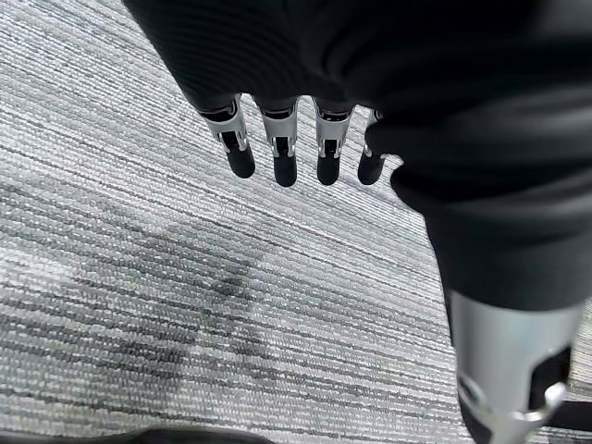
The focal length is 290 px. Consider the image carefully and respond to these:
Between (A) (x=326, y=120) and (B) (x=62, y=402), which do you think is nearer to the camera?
(A) (x=326, y=120)

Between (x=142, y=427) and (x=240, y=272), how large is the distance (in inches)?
4.83

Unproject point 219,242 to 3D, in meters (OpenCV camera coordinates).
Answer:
(-0.072, 0.004, 0.253)

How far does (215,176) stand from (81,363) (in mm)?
176

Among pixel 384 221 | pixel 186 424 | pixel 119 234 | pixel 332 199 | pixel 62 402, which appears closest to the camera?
pixel 62 402

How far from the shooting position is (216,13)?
0.06 m

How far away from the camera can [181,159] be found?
10.47 inches

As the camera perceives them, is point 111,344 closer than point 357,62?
No

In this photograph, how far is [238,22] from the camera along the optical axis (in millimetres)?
64

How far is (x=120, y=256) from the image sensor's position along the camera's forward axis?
21.4 cm

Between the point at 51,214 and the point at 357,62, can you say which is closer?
the point at 357,62

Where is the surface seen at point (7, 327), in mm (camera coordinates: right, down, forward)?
(-177, 54, 172)

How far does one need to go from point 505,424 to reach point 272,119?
0.14 m

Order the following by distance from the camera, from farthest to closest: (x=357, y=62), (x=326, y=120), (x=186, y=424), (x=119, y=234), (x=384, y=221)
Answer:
(x=384, y=221) → (x=119, y=234) → (x=186, y=424) → (x=326, y=120) → (x=357, y=62)

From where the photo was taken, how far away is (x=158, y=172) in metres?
0.25

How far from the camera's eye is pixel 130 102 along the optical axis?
264 millimetres

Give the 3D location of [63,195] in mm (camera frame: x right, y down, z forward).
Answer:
(-174, -31, 211)

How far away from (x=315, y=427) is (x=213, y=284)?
14.2cm

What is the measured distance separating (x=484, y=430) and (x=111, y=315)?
0.710 ft

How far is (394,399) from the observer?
276 mm

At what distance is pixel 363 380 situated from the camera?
26.8cm

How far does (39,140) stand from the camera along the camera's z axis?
0.22 m
